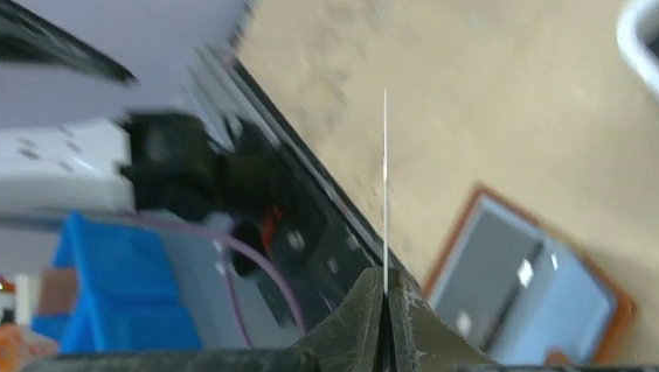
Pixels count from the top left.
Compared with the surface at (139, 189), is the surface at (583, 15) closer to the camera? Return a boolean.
true

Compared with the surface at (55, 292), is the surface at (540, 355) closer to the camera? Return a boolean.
true

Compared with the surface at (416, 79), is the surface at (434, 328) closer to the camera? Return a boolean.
true

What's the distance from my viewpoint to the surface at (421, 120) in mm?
398 mm

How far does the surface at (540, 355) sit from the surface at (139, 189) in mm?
332 mm

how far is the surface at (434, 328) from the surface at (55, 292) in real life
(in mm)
736 mm

